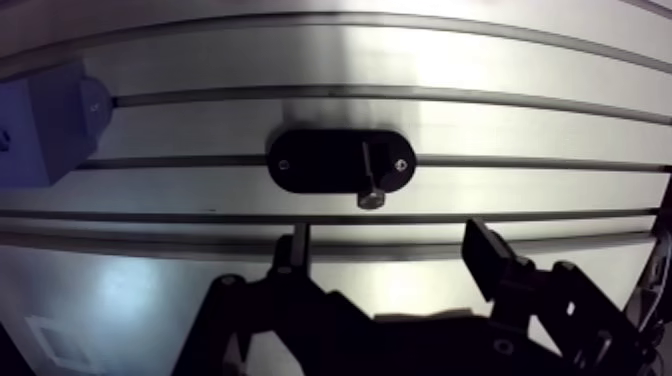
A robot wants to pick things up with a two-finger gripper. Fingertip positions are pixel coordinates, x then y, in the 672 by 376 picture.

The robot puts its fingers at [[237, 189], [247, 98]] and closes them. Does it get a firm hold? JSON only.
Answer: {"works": false, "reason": "misses"}

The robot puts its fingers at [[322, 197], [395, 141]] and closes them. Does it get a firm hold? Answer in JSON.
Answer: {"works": true}

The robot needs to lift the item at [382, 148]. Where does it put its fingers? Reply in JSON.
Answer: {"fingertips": [[342, 218], [362, 123]]}

